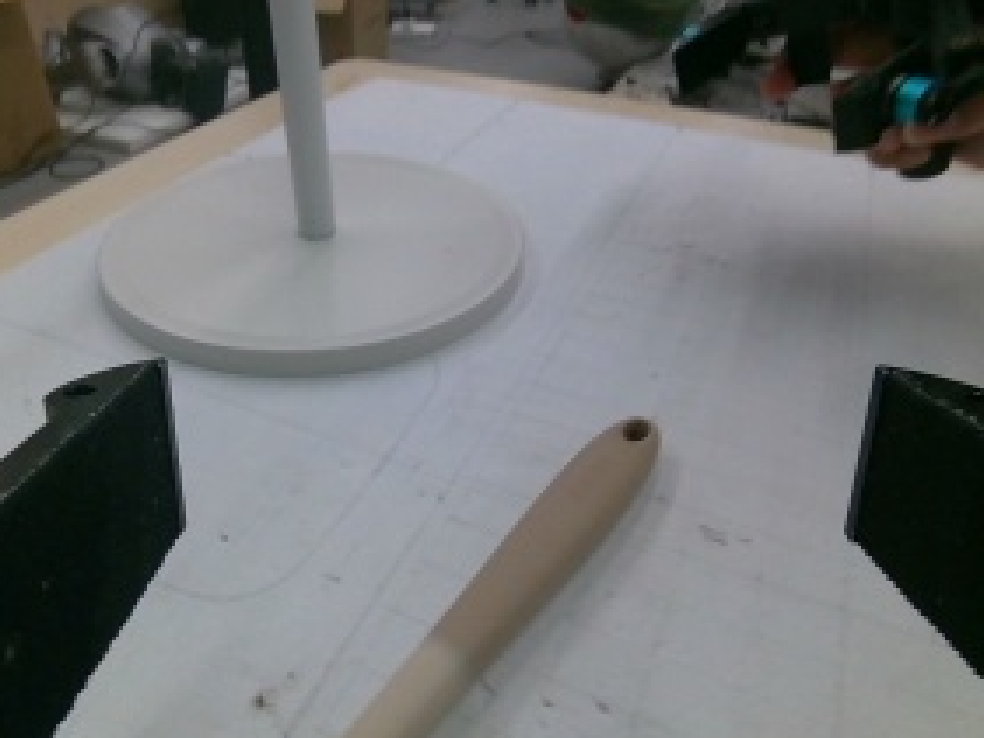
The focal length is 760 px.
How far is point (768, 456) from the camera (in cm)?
27.5
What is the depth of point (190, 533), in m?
0.24
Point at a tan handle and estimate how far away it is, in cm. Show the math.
Pixel: (520, 582)
Edges: (468, 585), (519, 628)
Apparent size = √((519 − 468)² + (628 − 585)²) = 67 px
Real size ≈ 1.8 cm
Depth = focal length × real size ÷ apparent size = 760 × 1.8 ÷ 67 = 20.4 cm
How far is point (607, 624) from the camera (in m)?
0.22
